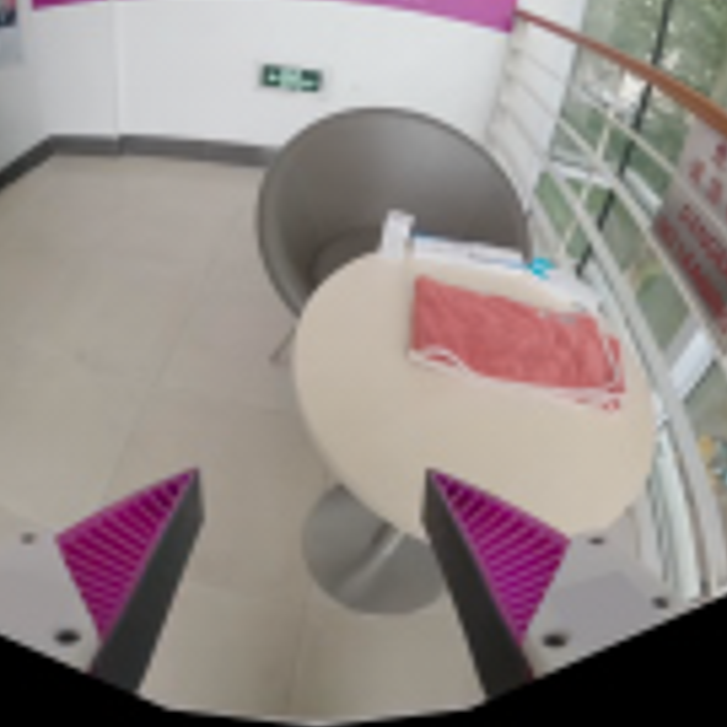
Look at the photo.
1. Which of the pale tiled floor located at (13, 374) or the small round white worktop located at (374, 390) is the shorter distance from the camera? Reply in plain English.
Between the pale tiled floor located at (13, 374) and the small round white worktop located at (374, 390), the one closer to the camera is the small round white worktop.
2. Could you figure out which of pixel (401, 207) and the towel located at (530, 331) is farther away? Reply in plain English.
Of the two, pixel (401, 207) and the towel located at (530, 331), the farther is pixel (401, 207).
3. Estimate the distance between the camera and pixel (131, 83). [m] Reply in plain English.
The image puts pixel (131, 83) at a depth of 2.16 m.
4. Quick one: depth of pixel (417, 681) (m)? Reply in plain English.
As far as I can tell, pixel (417, 681) is 1.03 m from the camera.
